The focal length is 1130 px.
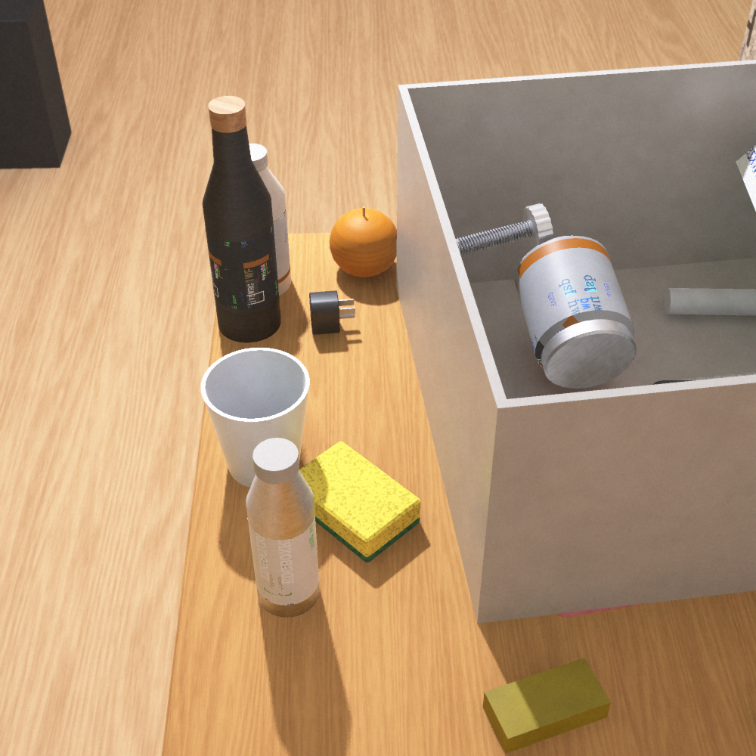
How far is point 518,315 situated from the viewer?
1.078 m

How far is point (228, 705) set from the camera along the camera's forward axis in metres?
0.776

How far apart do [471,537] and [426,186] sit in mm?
268

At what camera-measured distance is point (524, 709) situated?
75.1cm

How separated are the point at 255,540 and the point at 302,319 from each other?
344mm

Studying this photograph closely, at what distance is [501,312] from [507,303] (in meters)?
0.015

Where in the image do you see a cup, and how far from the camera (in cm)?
(255, 397), 93.6 cm

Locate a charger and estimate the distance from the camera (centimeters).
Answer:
[328, 311], 103.9 centimeters

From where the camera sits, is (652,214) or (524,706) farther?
(652,214)

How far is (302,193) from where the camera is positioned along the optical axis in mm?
2906

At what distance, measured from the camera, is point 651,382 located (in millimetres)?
1009

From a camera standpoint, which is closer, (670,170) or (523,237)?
(523,237)

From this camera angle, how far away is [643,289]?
110.6cm

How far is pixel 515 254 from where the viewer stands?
1.099 meters

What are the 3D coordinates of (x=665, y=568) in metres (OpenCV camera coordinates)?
(0.207, 0.137, 0.810)

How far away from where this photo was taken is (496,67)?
11.150ft

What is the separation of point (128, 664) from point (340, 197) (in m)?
1.417

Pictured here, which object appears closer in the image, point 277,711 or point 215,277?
point 277,711

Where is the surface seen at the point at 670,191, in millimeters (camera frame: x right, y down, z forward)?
(279, -177, 1073)
